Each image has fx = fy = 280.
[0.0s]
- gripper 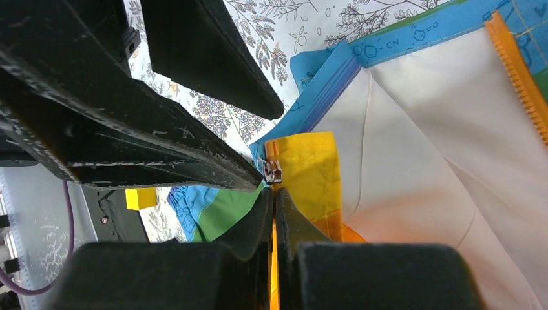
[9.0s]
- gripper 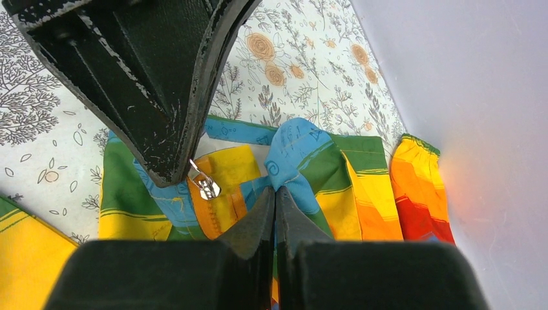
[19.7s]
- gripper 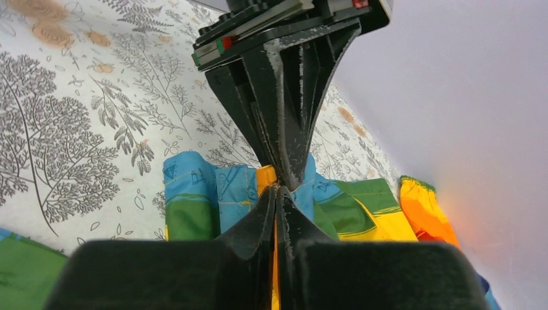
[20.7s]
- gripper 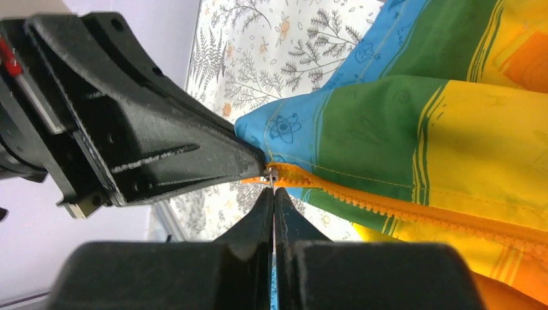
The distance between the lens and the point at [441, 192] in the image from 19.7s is 19 inches.
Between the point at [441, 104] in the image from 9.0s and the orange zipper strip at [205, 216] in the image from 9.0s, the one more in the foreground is the orange zipper strip at [205, 216] in the image from 9.0s.
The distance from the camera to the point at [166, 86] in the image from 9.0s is 4 inches.
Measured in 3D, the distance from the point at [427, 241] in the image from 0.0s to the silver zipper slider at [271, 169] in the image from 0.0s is 5 inches.
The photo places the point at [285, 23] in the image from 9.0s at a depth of 15 inches.
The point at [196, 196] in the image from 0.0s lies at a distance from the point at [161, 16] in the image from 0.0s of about 8 inches.
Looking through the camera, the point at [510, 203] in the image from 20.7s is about 5 inches away.
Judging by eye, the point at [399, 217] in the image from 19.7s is 15 inches from the camera.
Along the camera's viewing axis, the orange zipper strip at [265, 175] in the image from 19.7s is 6 inches out.
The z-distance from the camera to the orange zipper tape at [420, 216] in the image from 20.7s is 5 inches.
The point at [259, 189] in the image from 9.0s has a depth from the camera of 6 inches.
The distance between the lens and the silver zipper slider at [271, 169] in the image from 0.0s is 6 inches.
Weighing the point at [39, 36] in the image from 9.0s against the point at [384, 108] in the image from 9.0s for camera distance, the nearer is the point at [39, 36] in the image from 9.0s.
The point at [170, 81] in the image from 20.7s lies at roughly 6 inches from the camera.
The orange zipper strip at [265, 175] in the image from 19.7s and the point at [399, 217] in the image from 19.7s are 11 inches apart.
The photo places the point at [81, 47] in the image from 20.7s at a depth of 5 inches.
